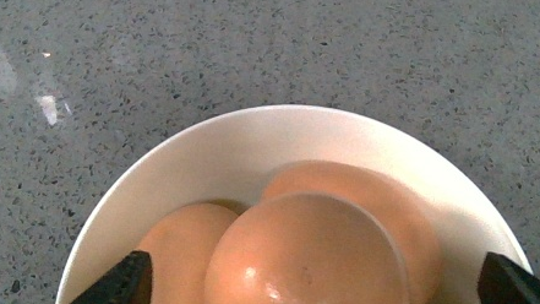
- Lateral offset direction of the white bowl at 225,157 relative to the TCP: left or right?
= left
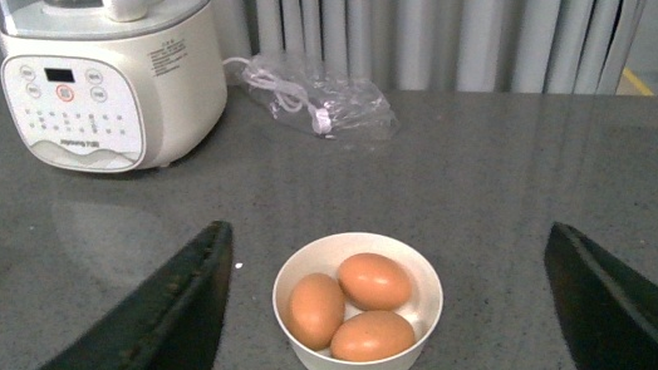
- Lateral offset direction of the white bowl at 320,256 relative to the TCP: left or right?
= left
